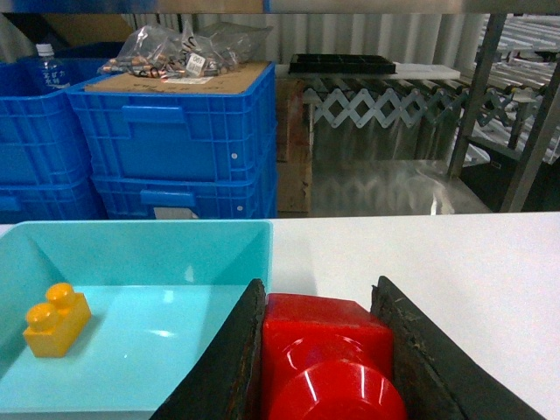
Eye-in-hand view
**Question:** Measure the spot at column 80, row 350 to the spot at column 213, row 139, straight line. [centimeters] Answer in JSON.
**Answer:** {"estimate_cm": 37.5}

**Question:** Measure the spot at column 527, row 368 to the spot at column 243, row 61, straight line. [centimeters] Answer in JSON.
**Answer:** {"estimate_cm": 81.4}

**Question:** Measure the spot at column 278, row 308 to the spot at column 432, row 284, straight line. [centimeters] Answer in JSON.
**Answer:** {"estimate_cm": 47.3}

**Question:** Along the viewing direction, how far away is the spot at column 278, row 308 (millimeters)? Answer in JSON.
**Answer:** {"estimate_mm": 87}

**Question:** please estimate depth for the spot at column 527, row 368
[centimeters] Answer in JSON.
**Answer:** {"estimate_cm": 39.1}

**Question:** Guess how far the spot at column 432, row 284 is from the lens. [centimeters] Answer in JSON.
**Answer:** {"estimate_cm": 50.3}

